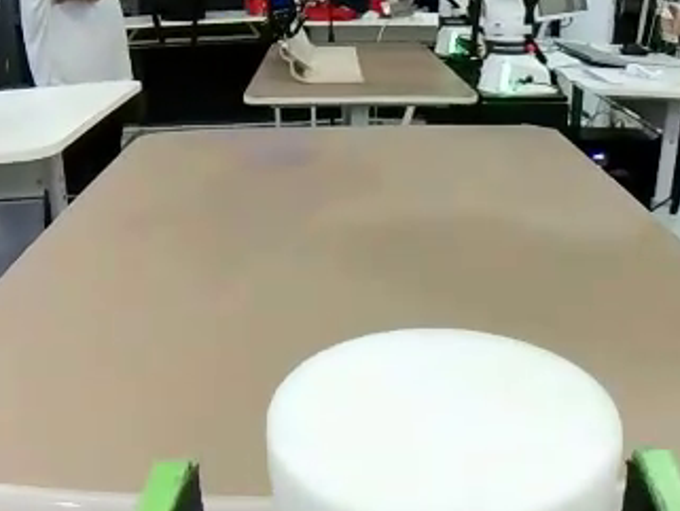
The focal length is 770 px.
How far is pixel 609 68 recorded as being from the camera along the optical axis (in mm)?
2214

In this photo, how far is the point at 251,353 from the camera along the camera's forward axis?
0.482 m

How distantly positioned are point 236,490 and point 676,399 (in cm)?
25.5

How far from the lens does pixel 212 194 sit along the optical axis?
79.9 centimetres

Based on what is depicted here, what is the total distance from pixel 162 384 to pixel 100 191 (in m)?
0.441

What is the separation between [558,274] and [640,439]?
222 mm

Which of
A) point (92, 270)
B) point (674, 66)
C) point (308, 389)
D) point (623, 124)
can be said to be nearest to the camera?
point (308, 389)

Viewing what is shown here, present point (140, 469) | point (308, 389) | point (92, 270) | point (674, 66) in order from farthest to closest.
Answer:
point (674, 66), point (92, 270), point (140, 469), point (308, 389)

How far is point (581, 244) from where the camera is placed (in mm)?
642

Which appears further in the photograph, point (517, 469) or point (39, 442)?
point (39, 442)

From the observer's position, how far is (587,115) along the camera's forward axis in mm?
2765

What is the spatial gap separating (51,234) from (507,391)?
26.36 inches

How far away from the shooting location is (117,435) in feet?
1.312

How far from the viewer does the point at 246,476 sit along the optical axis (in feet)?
1.203

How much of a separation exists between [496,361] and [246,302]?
1.468 ft

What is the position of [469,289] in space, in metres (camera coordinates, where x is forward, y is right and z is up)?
(0.563, 0.096, -0.025)

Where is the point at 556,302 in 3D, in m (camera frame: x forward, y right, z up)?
(0.539, 0.156, -0.034)

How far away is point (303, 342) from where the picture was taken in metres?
0.495

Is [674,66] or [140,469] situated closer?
[140,469]

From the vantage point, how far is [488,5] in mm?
1976

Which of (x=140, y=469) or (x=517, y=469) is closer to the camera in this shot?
(x=517, y=469)

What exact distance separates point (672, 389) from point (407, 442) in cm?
38.0

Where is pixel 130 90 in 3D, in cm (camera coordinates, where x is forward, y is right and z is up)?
(147.7, -42.4, 32.9)
